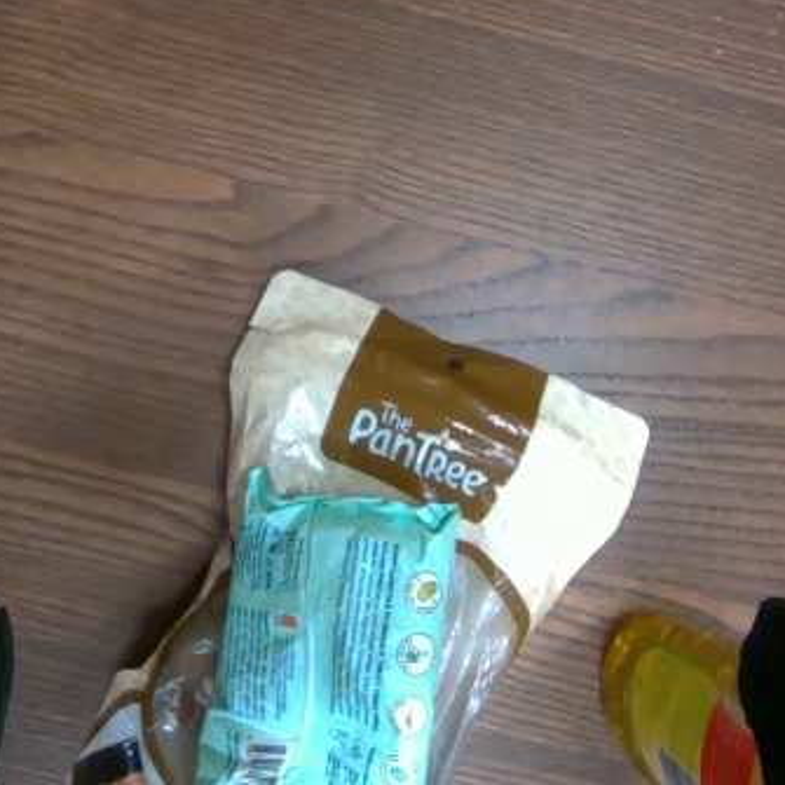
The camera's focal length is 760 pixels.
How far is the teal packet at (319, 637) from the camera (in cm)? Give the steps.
Physical size ≈ 7.0 cm
Opposite edges: (226, 625), (442, 653)
Size in the image = √((442 - 226)² + (653 - 625)²) = 218 px
Distance from the camera = focal length × physical size / size in the image = 760 × 7.0 / 218 = 24.4 cm
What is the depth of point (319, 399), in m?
0.27
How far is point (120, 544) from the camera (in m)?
0.30
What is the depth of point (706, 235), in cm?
32.0
